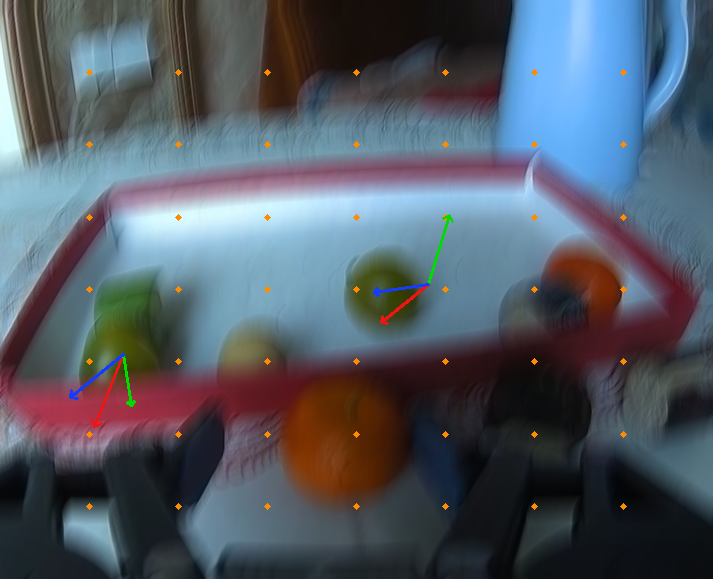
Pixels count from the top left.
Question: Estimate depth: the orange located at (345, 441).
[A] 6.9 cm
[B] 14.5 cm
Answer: B

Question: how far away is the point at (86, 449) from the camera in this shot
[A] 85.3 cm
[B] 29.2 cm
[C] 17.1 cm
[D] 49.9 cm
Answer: C

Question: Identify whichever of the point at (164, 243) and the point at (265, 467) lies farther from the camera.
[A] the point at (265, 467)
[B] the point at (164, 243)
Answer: B

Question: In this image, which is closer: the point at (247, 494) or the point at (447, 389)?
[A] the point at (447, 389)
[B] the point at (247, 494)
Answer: B

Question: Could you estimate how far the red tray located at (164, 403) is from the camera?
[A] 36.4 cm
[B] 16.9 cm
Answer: B

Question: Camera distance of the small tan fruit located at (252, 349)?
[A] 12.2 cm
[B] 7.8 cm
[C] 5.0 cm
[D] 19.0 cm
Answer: D

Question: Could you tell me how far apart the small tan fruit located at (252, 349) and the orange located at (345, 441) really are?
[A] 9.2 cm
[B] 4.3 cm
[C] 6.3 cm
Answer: C

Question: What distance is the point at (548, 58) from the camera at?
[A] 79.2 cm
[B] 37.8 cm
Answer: B

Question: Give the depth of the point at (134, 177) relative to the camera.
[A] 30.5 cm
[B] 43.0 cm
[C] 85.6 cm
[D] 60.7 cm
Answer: B

